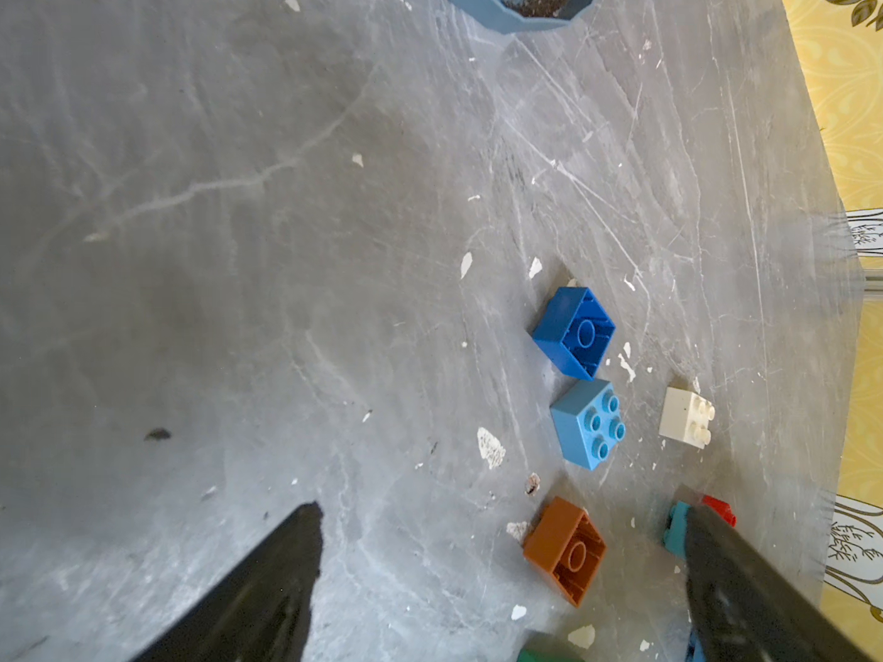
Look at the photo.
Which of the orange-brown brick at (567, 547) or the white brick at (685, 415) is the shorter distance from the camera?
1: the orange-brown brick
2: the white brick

1

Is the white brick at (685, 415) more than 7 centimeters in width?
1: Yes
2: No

2

